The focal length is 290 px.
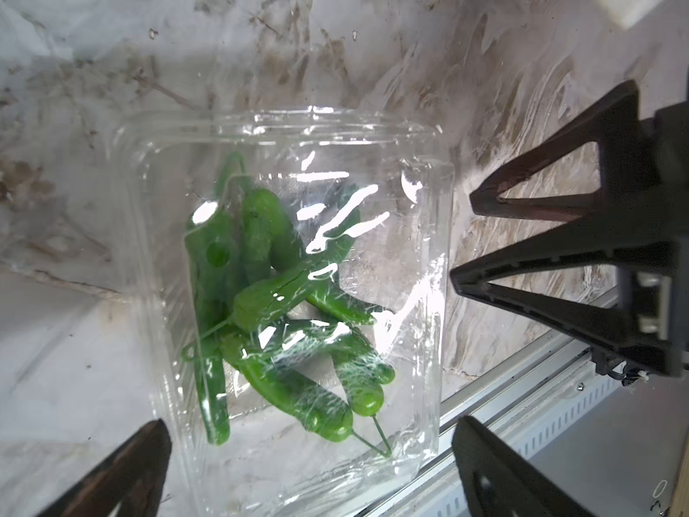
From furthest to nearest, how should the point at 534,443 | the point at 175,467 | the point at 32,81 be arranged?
the point at 534,443, the point at 175,467, the point at 32,81

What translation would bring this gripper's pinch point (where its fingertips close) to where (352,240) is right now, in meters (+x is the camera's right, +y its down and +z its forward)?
(0.014, -0.064, 0.092)

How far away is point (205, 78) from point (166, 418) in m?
0.174

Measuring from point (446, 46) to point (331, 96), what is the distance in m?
0.086

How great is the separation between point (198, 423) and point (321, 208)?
143 mm

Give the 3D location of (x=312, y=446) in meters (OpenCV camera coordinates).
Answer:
(-0.024, 0.129, 0.207)

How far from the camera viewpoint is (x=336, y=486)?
0.740ft

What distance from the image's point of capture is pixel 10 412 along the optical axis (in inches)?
4.77

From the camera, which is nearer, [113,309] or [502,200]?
[113,309]

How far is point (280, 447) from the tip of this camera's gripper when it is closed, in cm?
12.8

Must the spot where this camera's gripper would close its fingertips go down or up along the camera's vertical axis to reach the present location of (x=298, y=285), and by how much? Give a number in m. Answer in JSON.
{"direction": "up", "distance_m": 0.041}

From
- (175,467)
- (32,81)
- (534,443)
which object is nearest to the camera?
(32,81)

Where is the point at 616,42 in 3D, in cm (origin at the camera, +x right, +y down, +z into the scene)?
(21.9, -16.6, 26.9)

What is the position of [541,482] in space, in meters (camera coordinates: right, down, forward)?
(0.044, 0.048, 0.070)

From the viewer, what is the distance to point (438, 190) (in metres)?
0.215

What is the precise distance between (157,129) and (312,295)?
105 mm

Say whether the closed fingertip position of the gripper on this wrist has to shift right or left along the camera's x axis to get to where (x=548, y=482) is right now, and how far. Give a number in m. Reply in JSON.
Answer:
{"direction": "right", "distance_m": 0.057}

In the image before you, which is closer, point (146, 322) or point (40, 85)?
point (40, 85)

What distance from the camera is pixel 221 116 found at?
0.466 feet

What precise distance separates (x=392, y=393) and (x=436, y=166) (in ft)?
0.535

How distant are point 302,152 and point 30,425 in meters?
0.192

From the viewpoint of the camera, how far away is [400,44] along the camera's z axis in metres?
0.180

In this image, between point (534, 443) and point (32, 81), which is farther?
point (534, 443)

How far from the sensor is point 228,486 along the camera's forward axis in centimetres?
18.2

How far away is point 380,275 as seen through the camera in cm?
20.6

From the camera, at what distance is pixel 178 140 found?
5.32 inches

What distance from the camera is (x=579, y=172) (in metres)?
0.282
